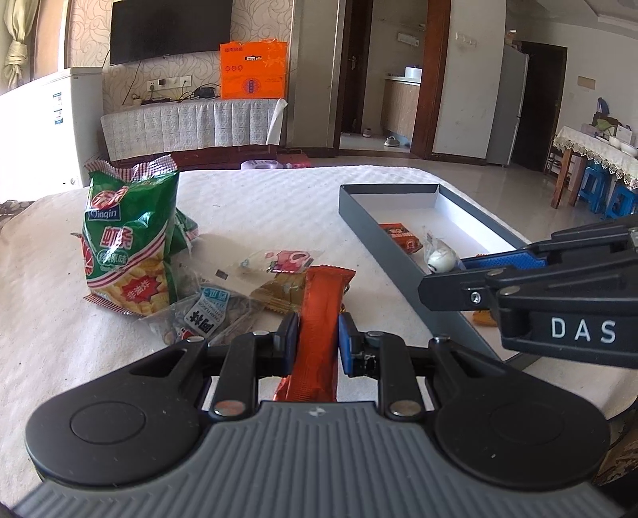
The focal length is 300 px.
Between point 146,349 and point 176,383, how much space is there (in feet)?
0.620

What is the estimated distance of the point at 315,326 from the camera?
0.127m

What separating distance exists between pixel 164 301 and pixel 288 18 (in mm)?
2641

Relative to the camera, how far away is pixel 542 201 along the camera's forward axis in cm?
246.6

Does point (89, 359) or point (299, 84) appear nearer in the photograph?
point (89, 359)

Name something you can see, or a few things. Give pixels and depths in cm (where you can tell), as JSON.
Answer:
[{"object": "white ball", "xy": [441, 259]}, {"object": "long orange-red snack packet", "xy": [325, 291], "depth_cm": 13.9}, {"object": "dark grey box", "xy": [359, 215], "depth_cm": 37.4}, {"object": "white-clothed table", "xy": [259, 199], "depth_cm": 47.9}]

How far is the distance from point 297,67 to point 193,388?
265.4 cm

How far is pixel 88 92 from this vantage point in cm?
146.5

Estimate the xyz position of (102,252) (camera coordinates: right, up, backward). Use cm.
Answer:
(-17.4, -0.2, -19.5)

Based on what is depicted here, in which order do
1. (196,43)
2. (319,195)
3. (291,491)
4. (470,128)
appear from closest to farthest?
(291,491), (319,195), (196,43), (470,128)

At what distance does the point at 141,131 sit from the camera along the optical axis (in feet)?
5.799

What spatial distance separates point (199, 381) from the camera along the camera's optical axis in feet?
0.251

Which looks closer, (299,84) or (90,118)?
(90,118)

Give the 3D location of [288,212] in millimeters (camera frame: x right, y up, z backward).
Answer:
(-44, 56, -442)

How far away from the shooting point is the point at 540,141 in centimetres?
342.8

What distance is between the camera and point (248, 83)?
5.867ft

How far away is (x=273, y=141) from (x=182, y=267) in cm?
199.5

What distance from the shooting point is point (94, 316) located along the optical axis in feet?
0.752
